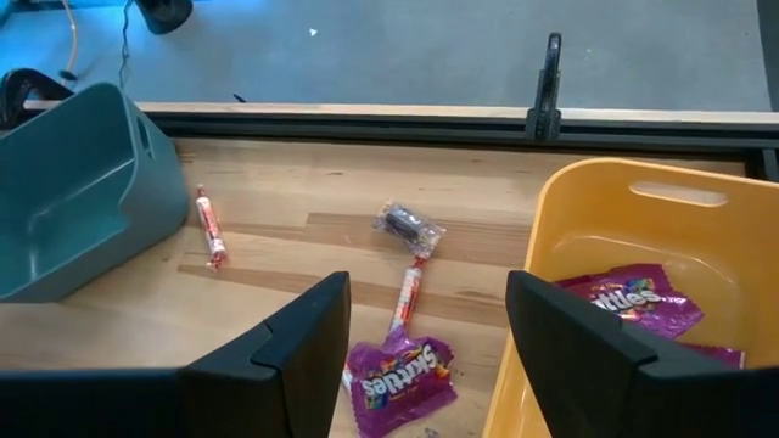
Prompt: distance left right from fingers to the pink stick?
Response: Approximately 18.1 cm to the left.

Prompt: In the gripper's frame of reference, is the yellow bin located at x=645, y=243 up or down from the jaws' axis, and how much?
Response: Move the gripper 5.4 cm down.

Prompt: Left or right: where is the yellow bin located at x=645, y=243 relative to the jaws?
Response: Pretty sure it's right.

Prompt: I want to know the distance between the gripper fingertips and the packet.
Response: Close to 17.2 cm.

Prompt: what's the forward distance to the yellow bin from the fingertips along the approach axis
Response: Around 15.1 cm forward.

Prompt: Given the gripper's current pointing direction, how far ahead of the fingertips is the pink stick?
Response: The pink stick is 23.8 cm ahead.

